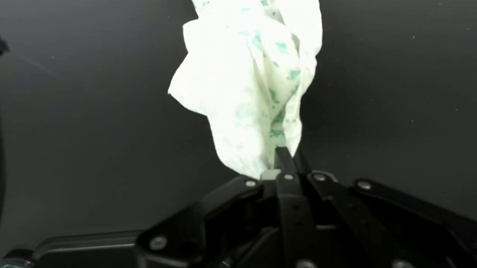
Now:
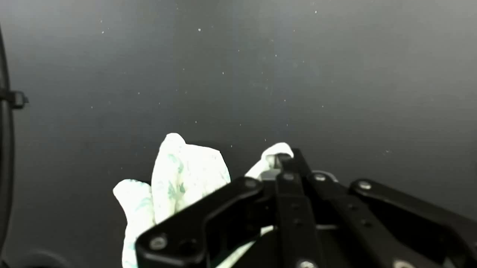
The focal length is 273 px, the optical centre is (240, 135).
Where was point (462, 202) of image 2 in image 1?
out of view
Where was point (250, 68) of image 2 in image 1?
[451, 25]
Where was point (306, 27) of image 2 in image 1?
out of view
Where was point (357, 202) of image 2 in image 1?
on the gripper
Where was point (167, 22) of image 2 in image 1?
out of view
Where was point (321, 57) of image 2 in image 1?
out of view
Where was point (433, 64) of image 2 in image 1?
out of view
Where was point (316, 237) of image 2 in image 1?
on the gripper
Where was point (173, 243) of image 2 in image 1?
on the gripper
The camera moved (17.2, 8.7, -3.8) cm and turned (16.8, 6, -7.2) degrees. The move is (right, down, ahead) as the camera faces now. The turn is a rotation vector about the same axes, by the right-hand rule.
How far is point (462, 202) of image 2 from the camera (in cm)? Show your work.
In image 1: out of view, so can't triangulate
Depth by eye ≈ 37.5 cm
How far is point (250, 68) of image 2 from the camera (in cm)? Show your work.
In image 1: (451, 25)
Lens distortion: small
Corrected for the turn = (451, 25) rotated by (-16.8, -6, 7.2) degrees = (405, 136)
Disparity in x = 405 - 250 = 155 px
Pixels from centre = 405 - 240 = 165 px
Depth = (focal length · move right - pixels from centre · move ahead) / disparity = (273 · 17.2 - 165 · (-3.8)) / 155 = (4695.6 - (-627)) / 155 = 5322.6 / 155 = 34.3 cm
